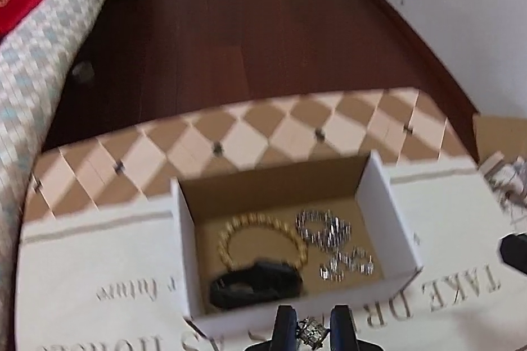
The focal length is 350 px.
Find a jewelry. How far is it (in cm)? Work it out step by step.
Pixel: (334, 235)
Opposite edges: (296, 217), (348, 240)
Span in the image = sqrt((348 - 296)^2 + (240 - 217)^2) = 57 px
True span ≈ 5.6 cm
Depth = focal length * true span / span in the image = 350 * 5.6 / 57 = 34.4 cm
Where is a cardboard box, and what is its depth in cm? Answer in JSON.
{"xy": [512, 136], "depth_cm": 77.3}
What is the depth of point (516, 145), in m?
0.77
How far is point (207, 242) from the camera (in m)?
0.32
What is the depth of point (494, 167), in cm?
72.0
